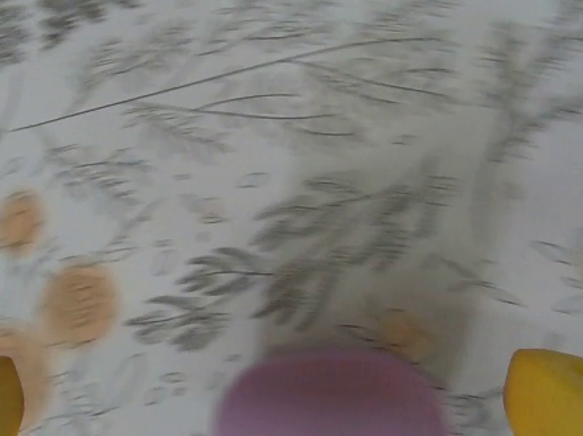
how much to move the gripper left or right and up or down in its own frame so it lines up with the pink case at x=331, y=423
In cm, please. right by 1.7; down by 3.3
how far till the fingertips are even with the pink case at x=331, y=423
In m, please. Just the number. 0.018
